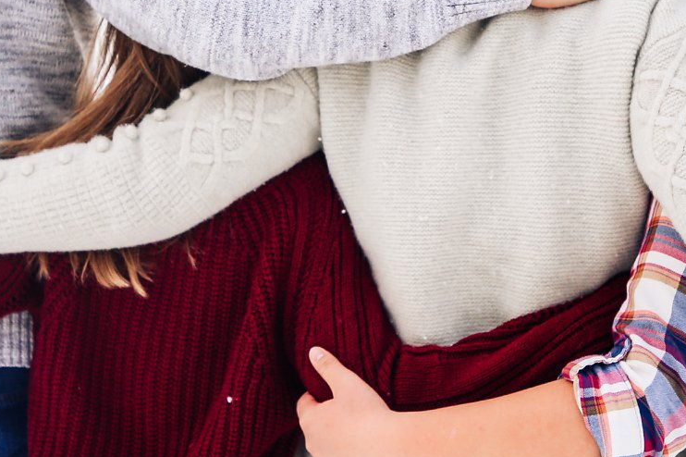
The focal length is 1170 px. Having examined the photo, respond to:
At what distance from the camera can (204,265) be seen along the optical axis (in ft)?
5.30

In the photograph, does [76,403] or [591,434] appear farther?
[76,403]

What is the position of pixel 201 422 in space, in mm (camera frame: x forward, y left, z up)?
(1635, 198, -268)

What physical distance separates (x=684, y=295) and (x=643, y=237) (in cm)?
10

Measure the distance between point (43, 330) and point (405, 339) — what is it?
52cm

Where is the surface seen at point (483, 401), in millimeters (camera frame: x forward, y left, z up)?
(1451, -170, -209)

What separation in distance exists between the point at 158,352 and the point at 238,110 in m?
0.36

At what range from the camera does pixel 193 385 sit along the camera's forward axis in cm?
163

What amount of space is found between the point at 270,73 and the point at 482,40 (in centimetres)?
28

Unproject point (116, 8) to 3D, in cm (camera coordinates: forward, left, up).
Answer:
(153, 30, 29)

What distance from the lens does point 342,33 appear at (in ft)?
4.79

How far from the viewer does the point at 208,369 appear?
1630 millimetres

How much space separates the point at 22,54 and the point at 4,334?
0.42 meters

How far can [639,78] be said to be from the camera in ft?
4.62

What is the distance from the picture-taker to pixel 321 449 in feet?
4.99

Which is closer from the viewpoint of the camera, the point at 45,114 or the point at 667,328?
the point at 667,328

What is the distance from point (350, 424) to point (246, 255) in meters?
0.28

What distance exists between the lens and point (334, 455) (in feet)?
4.94

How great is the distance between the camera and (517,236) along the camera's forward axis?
1489 millimetres

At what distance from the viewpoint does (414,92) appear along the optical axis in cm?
154

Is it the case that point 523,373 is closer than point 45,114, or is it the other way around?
point 523,373
